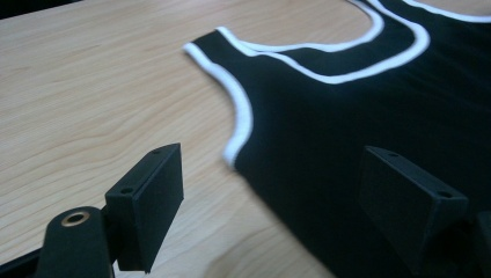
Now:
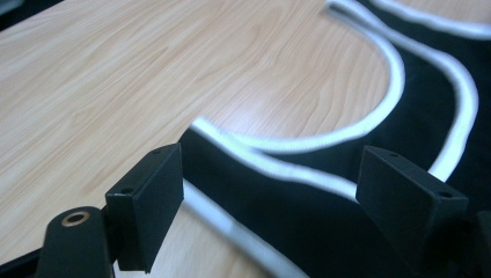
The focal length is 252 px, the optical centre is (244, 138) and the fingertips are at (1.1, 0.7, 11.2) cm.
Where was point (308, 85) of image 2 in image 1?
[304, 30]
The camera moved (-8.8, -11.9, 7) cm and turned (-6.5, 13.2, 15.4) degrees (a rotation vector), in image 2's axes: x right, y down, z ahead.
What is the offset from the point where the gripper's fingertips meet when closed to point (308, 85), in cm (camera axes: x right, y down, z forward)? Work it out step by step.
Match in image 1: (304, 30)
Lens distortion: small
Without the rotation = (304, 30) rotated by (6.5, -13.2, -15.4) degrees = (211, -9)
Parallax in x = 211 - 308 = -97 px
Pixels from centre = 211 - 244 = -33 px
Depth = (focal length · move right - pixels from centre · move ahead) / parallax = (252 · (-8.8) - (-33) · 7) / (-97) = (-2217.6 - (-231)) / (-97) = -1986.6 / (-97) = 20.5 cm
Right of the camera = (x - centre x) · depth / focal length = (308 - 244) · 20.5 / 252 = 5.2 cm
Down from the camera = (y - centre y) · depth / focal length = (85 - 138) · 20.5 / 252 = -4.3 cm
Offset = (right, down, depth) - fingertips = (5.2, -4.3, 20.5) - (1.1, 0.7, 11.2) = (4.1, -5.0, 9.3) cm
Would the fingertips close on that exact spot? no
